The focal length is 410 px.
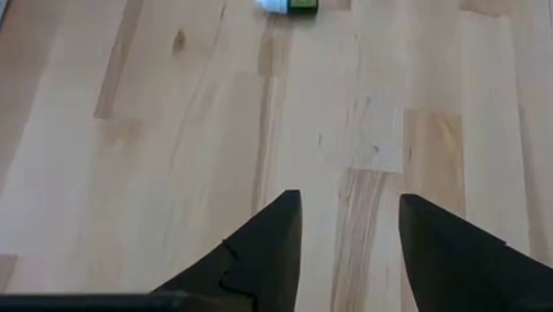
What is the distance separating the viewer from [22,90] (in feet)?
0.998

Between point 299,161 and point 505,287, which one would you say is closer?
point 505,287

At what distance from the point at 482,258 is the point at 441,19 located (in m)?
0.292

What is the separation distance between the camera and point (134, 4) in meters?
0.323

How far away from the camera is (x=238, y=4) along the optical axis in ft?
1.054

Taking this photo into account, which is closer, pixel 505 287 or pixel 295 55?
pixel 505 287

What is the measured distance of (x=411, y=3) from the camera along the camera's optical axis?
1.045 feet

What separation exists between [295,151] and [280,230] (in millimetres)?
205

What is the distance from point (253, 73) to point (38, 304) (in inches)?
10.85

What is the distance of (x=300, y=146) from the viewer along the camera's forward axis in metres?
0.286

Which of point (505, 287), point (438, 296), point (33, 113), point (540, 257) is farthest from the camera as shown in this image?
point (33, 113)

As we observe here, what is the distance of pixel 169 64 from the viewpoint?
1.008ft

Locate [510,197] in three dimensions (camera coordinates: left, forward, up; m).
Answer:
(-0.160, 0.271, -0.029)

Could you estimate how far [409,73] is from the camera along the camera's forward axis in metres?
0.300

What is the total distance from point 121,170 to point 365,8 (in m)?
0.217

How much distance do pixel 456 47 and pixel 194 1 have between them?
20.7cm

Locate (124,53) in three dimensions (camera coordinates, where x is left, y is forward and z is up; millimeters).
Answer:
(111, 311, 76)

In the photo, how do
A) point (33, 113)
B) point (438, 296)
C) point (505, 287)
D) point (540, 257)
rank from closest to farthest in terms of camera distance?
point (505, 287) → point (438, 296) → point (540, 257) → point (33, 113)

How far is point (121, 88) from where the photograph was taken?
0.993 ft

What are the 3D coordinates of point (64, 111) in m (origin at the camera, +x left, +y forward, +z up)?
(0.146, 0.298, 0.031)

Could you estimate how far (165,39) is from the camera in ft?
1.030

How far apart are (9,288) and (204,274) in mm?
256
